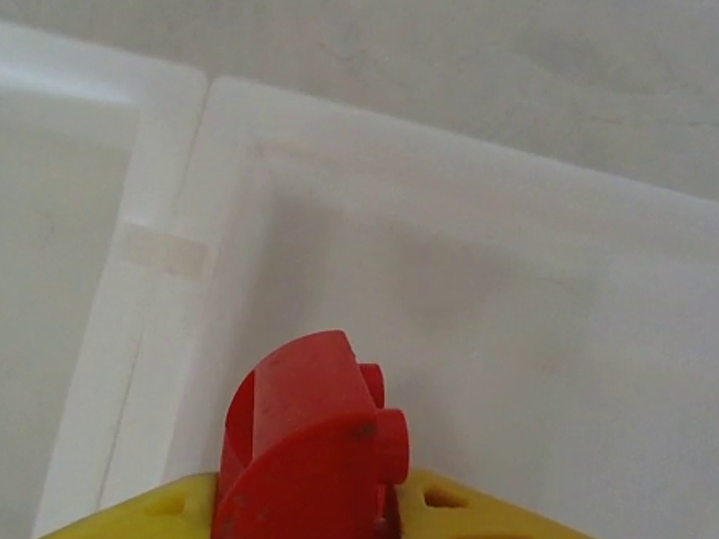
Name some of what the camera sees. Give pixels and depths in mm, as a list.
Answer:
- red brick (299, 436): 68 mm

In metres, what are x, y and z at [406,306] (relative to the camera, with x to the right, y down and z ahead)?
(0.014, 0.011, 0.195)

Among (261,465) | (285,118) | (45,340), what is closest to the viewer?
(261,465)

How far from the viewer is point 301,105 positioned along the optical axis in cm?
12.0

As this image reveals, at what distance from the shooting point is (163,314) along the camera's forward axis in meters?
0.114

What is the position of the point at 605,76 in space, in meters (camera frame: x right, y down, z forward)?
(0.075, -0.059, 0.201)

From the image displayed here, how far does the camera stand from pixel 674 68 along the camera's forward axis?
0.202 meters

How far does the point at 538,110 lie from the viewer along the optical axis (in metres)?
0.200

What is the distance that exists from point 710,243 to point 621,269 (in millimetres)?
72

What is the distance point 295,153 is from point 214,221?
2.1 cm

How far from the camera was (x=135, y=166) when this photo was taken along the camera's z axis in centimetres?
11.4

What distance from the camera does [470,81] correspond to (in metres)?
0.199

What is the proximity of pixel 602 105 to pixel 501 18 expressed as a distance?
4.1 centimetres

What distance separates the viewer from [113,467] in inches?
4.42

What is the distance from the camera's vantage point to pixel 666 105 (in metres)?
0.202

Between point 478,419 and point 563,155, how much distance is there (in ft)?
0.277

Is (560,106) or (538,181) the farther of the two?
(560,106)

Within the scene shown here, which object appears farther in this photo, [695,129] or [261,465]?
[695,129]
